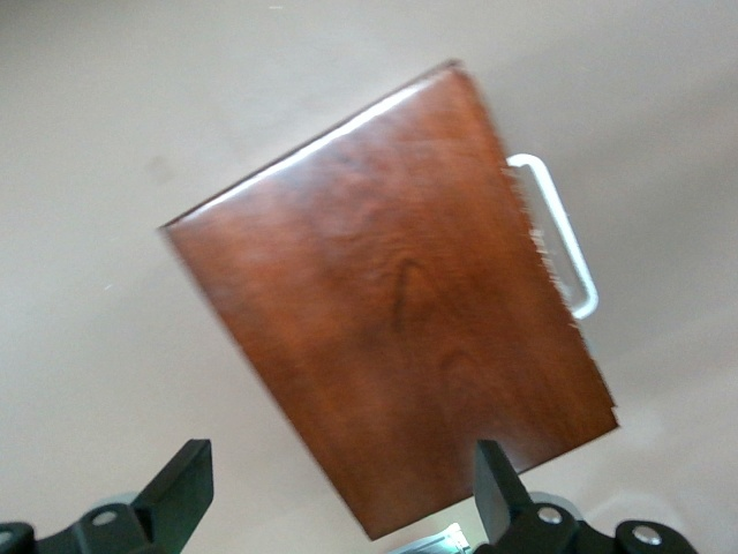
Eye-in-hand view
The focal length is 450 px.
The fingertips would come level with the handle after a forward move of 10.3 in.
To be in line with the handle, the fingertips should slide 8.6 in right.
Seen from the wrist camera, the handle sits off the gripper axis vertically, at 0.8 in up.
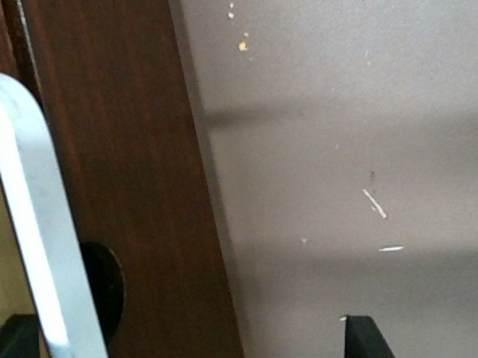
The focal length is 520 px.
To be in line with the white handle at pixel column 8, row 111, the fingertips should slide 1.6 in left.
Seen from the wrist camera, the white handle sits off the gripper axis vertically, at 2.8 in up.
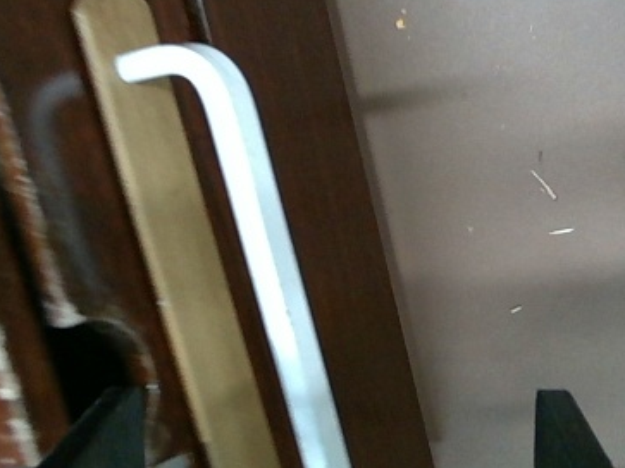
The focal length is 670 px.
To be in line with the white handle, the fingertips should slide 1.2 in left.
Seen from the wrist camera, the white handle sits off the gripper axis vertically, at 3.1 in up.
